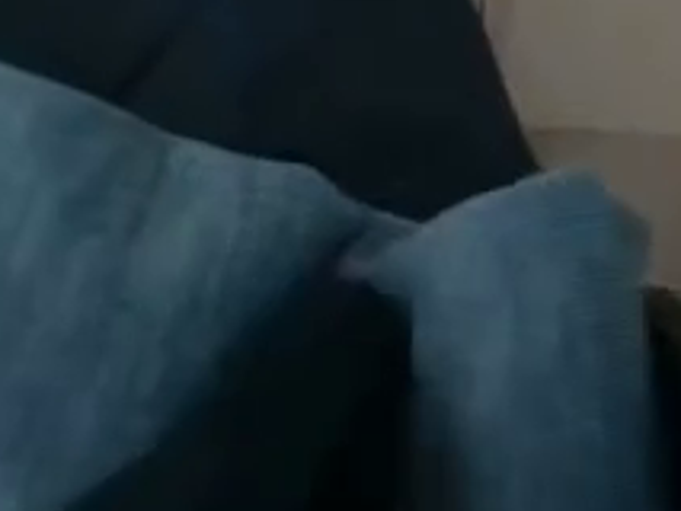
**Depth to the spot at pixel (330, 1), please. Give it in centimeters.**
15.3

**farther from camera: the spot at pixel (75, 349) than the spot at pixel (474, 103)? Write 1 for yes and 0 for no.**
0

**What's the depth to the spot at pixel (14, 263) in centimeters?**
11.7

**I'd like to know the distance between the spot at pixel (324, 388) and the spot at pixel (330, 1). Give it in centimeters.**
8.6

**Guess how far the spot at pixel (631, 33) is from the lens. Give it in centimeters.**
17.5

**Report the depth value at the spot at pixel (324, 388). Give it in centimeters.**
8.2

**Distance of the spot at pixel (557, 62) from the lens in centimeters?**
17.9

